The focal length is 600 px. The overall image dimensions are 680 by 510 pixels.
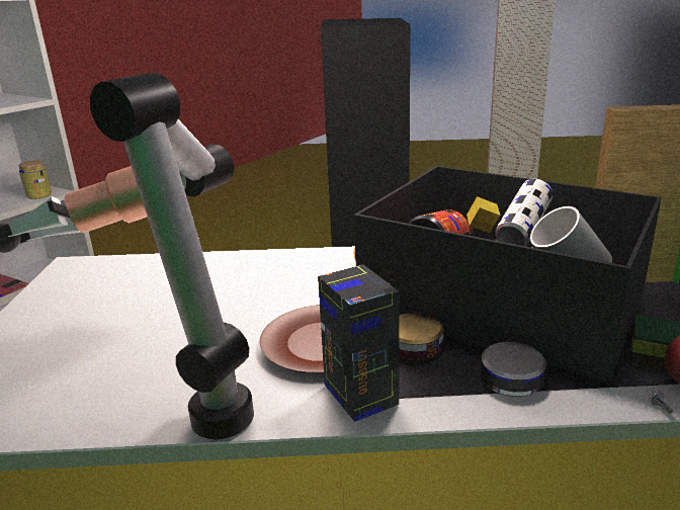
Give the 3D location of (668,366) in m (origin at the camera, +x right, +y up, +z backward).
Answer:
(0.432, -0.147, -0.761)

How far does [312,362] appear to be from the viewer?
33.21 inches

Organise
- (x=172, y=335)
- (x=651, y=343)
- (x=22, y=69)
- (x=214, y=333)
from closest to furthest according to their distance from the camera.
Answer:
(x=214, y=333), (x=651, y=343), (x=172, y=335), (x=22, y=69)

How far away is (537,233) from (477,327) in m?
0.171

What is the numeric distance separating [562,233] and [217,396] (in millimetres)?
556

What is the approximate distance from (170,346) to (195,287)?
28.9 centimetres

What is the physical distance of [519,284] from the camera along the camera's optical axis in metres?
0.804

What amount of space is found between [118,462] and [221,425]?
0.135 m

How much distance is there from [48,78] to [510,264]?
5.826ft

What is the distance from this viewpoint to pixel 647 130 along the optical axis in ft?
7.861

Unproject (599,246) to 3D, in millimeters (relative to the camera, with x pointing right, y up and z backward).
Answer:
(376, 12, -845)

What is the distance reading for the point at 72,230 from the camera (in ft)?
2.805

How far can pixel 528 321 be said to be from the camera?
81.7 centimetres

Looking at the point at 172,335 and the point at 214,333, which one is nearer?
the point at 214,333

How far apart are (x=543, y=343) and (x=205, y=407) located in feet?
1.499

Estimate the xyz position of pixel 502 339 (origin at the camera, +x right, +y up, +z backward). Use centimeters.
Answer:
(23.5, -12.2, -85.2)

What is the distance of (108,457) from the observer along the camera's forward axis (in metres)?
0.731

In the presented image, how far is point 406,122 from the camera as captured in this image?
219.7cm

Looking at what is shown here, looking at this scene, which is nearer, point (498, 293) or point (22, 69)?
point (498, 293)

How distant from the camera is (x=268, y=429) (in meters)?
0.739

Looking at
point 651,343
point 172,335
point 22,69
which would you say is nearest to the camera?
point 651,343

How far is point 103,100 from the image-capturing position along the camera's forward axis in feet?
1.956
